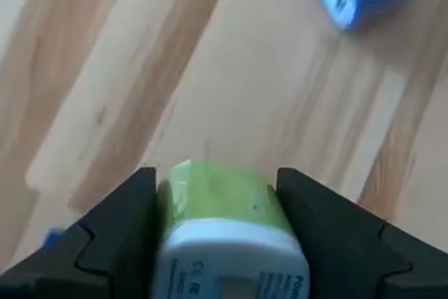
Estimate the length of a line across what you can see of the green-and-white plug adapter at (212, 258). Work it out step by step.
Actual span ≈ 2.7 cm
Edge pixels: (157, 254), (308, 267)
Span in the image = √((308 − 157)² + (267 − 254)²) = 152 px
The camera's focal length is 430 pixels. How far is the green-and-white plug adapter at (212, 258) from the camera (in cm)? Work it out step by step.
Depth = focal length × actual span ÷ span in the image = 430 × 2.7 ÷ 152 = 7.6 cm
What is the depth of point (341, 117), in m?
0.18
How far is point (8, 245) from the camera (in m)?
0.18
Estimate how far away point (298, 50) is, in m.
0.18
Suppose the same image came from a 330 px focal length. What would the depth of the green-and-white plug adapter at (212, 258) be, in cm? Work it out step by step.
Depth = focal length × actual span ÷ span in the image = 330 × 2.7 ÷ 152 = 5.9 cm
